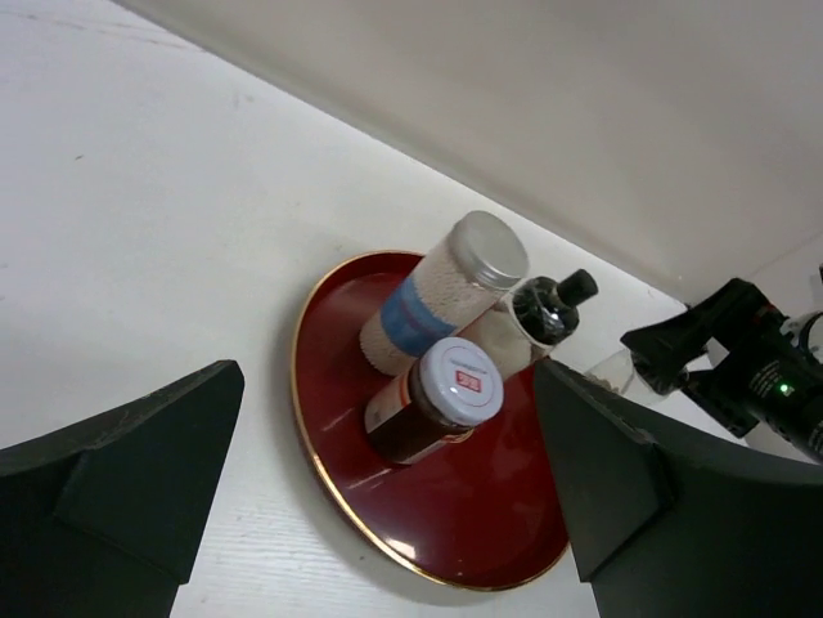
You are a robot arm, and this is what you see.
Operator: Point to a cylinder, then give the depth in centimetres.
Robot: (444, 290), 35 cm
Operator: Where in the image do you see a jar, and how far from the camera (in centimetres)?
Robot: (439, 399), 32 cm
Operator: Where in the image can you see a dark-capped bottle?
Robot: (548, 309)
